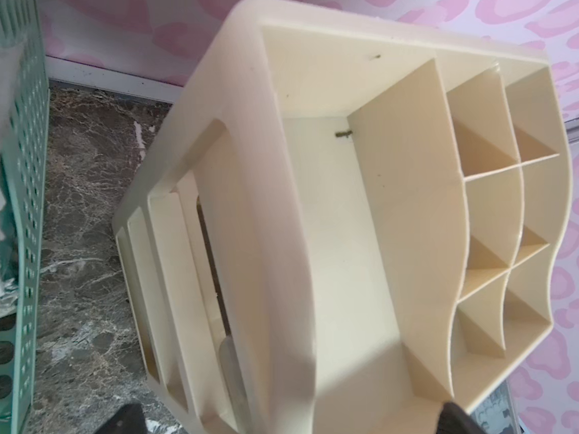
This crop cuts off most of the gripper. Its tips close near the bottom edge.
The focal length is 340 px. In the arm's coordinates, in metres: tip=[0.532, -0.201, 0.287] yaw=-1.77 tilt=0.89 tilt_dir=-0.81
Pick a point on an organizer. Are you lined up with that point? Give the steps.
Organizer: pixel (339, 222)
Where the gripper would land if lowered vertically: (288, 420)
Gap right in the picture: about 0.053 m
Gap up in the picture: about 0.068 m
Picture right, in the arm's axes = (cos(yaw), sin(yaw)) = (cos(-1.77), sin(-1.77)) = (-0.198, -0.980)
Picture up, in the arm's axes = (-sin(yaw), cos(yaw)) = (0.980, -0.198)
Move = gap right * picture right + gap up * picture up = 0.053 * (-0.198, -0.980) + 0.068 * (0.980, -0.198) = (0.056, -0.065) m
Target = tip + move = (0.532, -0.201) + (0.056, -0.065) = (0.588, -0.266) m
Distance to move = sqrt(0.056^2 + (-0.065)^2) = 0.086 m
Lined up (within 0.02 m)? 0.086 >= 0.02, so no
